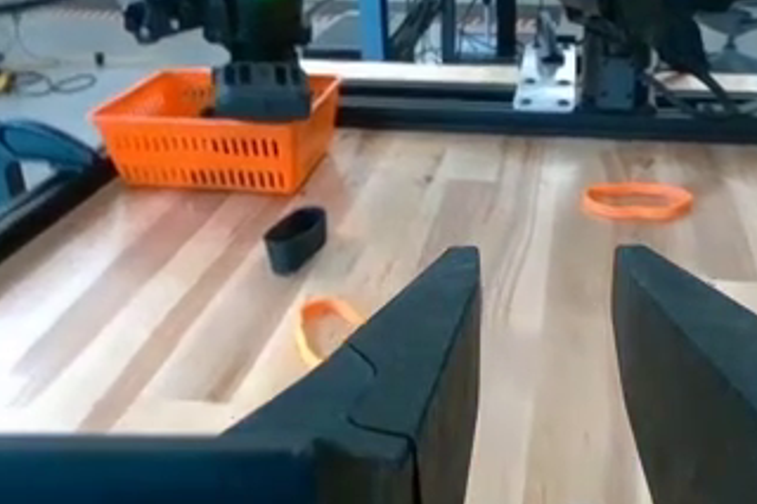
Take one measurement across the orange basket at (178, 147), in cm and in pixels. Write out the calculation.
True size ≈ 15.9 cm
Opposite edges: (95, 123), (331, 136)
Size in the image = sqrt((331 - 95)^2 + (136 - 123)^2) = 236 px
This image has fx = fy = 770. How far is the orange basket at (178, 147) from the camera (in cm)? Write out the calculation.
Depth = focal length * true size / size in the image = 770 * 15.9 / 236 = 51.9 cm
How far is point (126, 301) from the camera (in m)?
0.41
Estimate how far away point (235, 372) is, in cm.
36.0
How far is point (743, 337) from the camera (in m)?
0.08
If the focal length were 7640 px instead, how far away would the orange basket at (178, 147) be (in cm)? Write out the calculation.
Depth = focal length * true size / size in the image = 7640 * 15.9 / 236 = 514.7 cm
